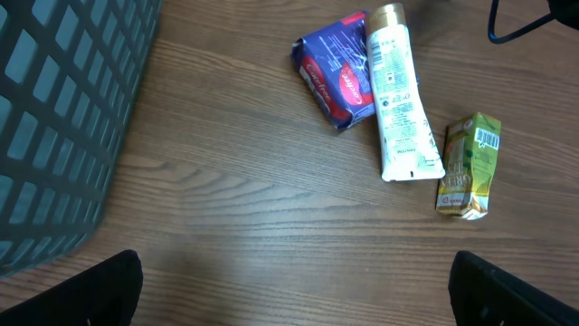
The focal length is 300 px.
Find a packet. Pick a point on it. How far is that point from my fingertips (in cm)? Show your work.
Where the fingertips would meet: at (287, 267), depth: about 9.5 cm
Packet: at (473, 139), depth: about 37.4 cm
Forward = object depth - fingertip depth = 37.4 - 9.5 = 27.9 cm
Right of the fingertips: about 23.5 cm
Down from the fingertips: about -6.4 cm
Total distance = sqrt(forward^2 + right^2 + down^2) = sqrt(27.9^2 + 23.5^2 + (-6.4)^2) = 37.0 cm
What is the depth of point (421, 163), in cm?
35.8
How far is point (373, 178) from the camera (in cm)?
39.8
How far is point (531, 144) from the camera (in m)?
0.458
